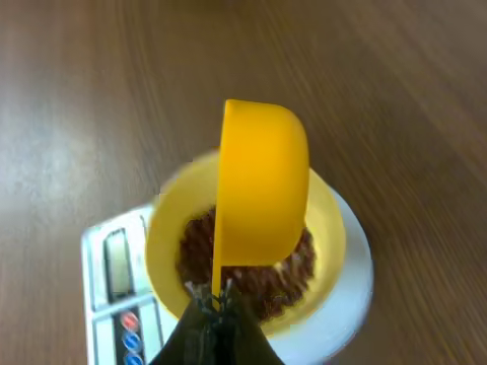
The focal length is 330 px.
The horizontal and vertical correction to target the scale at (129,320) is 7 cm left and 13 cm down.
Out of the small pale yellow bowl at (188,196) and the scoop at (262,194), the TCP is closer to the scoop.
For the fingertips to be even with the scale at (129,320), the arm must advance 11 cm.
